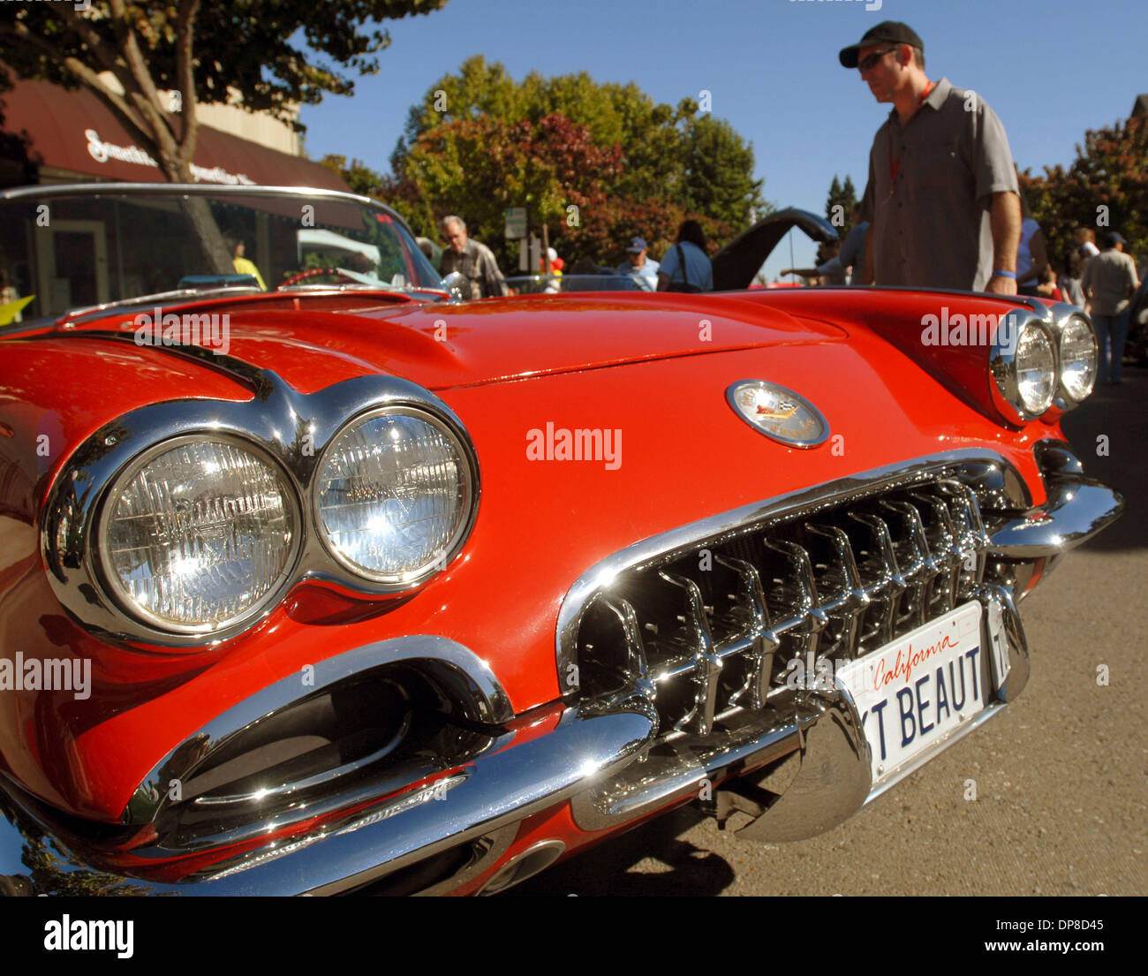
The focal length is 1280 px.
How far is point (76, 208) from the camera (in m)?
2.527
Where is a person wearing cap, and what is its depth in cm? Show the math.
Position in the image: (933, 175)
Opposite edges: (890, 21), (968, 290)
Size in the image = √((968 − 890)² + (290 − 21)²) = 280 px
Physical size ≈ 70.2 cm
Depth = focal length × physical size / size in the image = 1280 × 70.2 / 280 = 320.9 cm
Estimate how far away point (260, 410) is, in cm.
154.5
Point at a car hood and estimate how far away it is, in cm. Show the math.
Position in the image: (489, 333)
Opposite edges: (76, 333), (839, 333)
Size in the image = 839 − 76 = 763 px
Physical size ≈ 120.5 cm
Depth = focal length × physical size / size in the image = 1280 × 120.5 / 763 = 202.1 cm
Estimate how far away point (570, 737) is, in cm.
164.2
